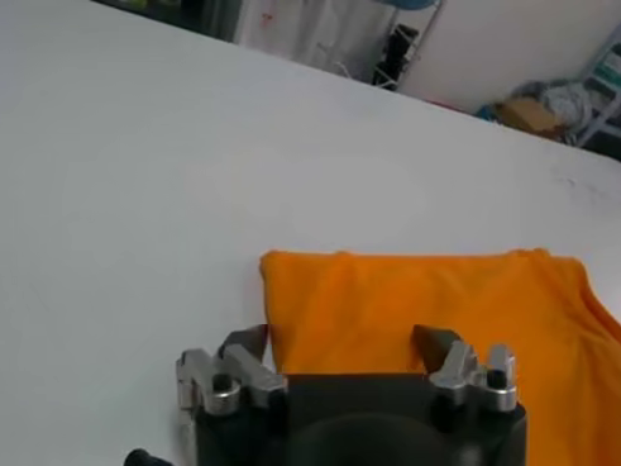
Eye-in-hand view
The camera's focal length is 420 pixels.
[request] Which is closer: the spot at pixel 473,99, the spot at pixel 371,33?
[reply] the spot at pixel 371,33
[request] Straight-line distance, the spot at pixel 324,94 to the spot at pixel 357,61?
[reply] 5.1 feet
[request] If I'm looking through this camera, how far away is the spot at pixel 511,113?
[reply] 7.1 feet
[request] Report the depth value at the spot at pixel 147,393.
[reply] 0.6 feet
